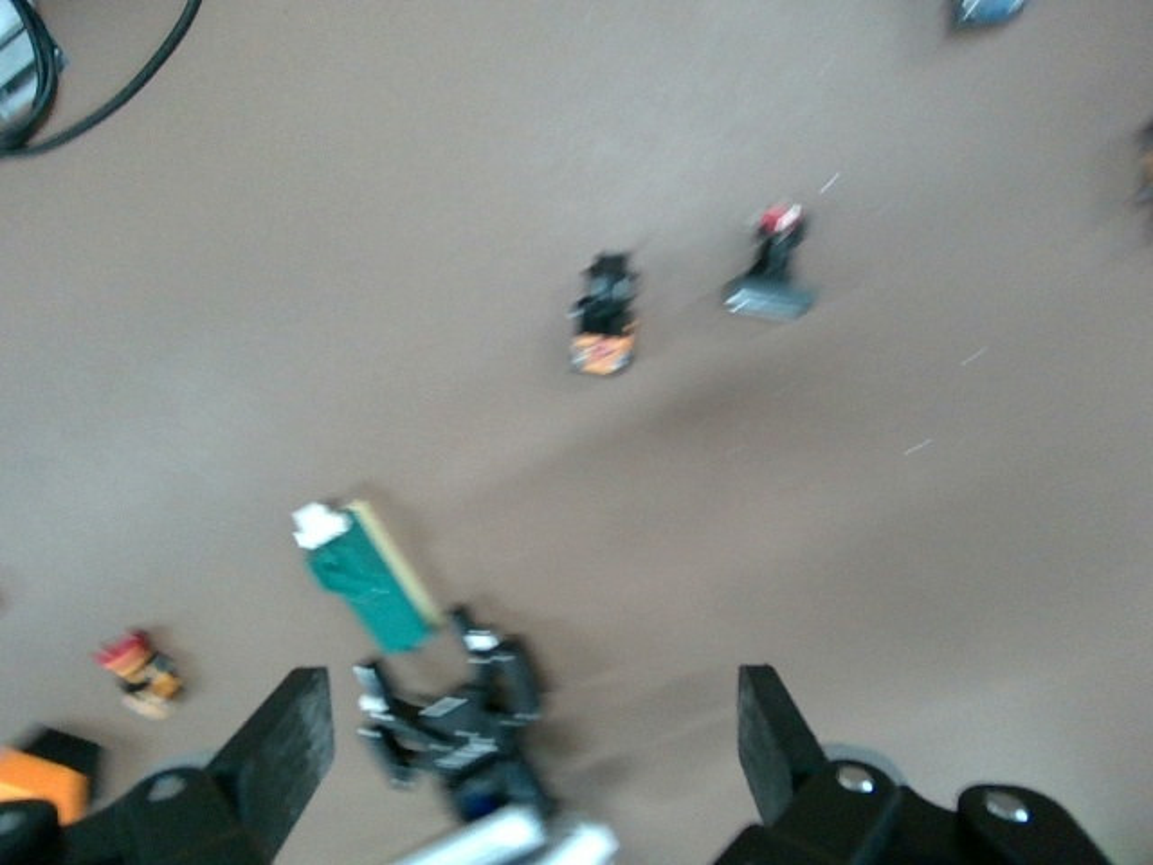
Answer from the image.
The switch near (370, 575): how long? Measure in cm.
13.4 centimeters, roughly.
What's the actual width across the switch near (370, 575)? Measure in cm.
Approximately 5.8 centimeters.
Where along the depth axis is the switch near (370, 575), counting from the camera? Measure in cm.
About 51.6 centimeters.
